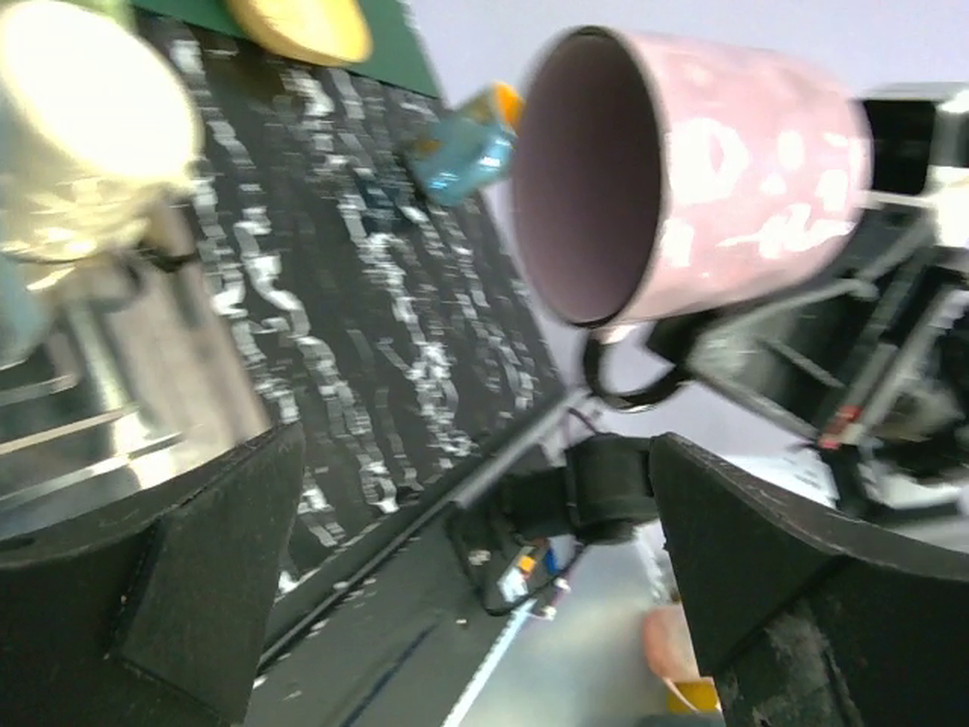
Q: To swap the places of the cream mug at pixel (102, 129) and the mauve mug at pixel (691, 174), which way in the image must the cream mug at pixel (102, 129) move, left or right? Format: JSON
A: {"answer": "right"}
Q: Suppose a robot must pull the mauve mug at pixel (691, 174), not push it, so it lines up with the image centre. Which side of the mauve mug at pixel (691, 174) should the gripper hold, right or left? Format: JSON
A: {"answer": "left"}
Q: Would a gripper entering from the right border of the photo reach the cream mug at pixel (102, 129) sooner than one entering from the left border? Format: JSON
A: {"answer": "no"}
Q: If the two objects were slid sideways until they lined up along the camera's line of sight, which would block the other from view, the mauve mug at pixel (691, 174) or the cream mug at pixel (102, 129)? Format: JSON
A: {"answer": "the mauve mug"}
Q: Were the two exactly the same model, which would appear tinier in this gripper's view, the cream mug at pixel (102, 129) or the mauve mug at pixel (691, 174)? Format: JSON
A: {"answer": "the cream mug"}
